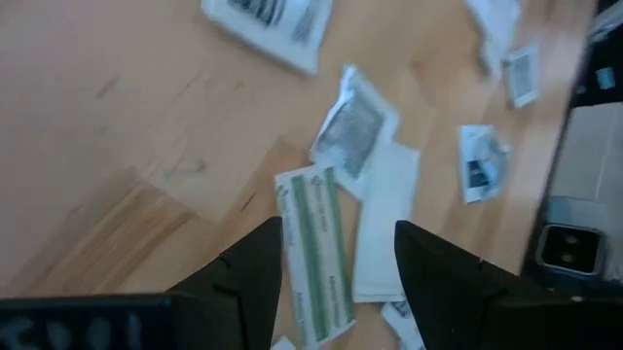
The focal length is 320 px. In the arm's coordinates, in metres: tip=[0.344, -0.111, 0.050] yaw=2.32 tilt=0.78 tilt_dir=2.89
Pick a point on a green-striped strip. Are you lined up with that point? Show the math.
Green-striped strip: at (313, 250)
Where the gripper would land if lowered straight down: (278, 223)
Gap right in the image ≈ 0.019 m
Gap up in the image ≈ -0.015 m
Image right, in the arm's axes = (cos(yaw), sin(yaw)) = (cos(2.32), sin(2.32)) = (-0.681, 0.732)
Image up, in the arm's axes = (-sin(yaw), cos(yaw)) = (-0.732, -0.681)
Move = gap right · image right + gap up · image up = 0.019 · (-0.681, 0.732) + (-0.015) · (-0.732, -0.681) = (-0.002, 0.024) m
Target = tip + move = (0.344, -0.111) + (-0.002, 0.024) = (0.342, -0.087) m
Distance to move = √((-0.002)² + 0.024²) = 0.024 m
Lined up (within 0.02 m)? 0.024 ≥ 0.02, so no
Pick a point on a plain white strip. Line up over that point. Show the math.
Plain white strip: at (383, 224)
Where the gripper would land if lowered straight down: (278, 223)
Gap right in the image ≈ 0.067 m
Gap up in the image ≈ -0.005 m
Image right, in the arm's axes = (cos(yaw), sin(yaw)) = (cos(2.32), sin(2.32)) = (-0.681, 0.732)
Image up, in the arm's axes = (-sin(yaw), cos(yaw)) = (-0.732, -0.681)
Move = gap right · image right + gap up · image up = 0.067 · (-0.681, 0.732) + (-0.005) · (-0.732, -0.681) = (-0.042, 0.052) m
Target = tip + move = (0.344, -0.111) + (-0.042, 0.052) = (0.302, -0.059) m
Distance to move = √((-0.042)² + 0.052²) = 0.067 m
Lined up before moving (within 0.02 m)? 0.067 ≥ 0.02, so no
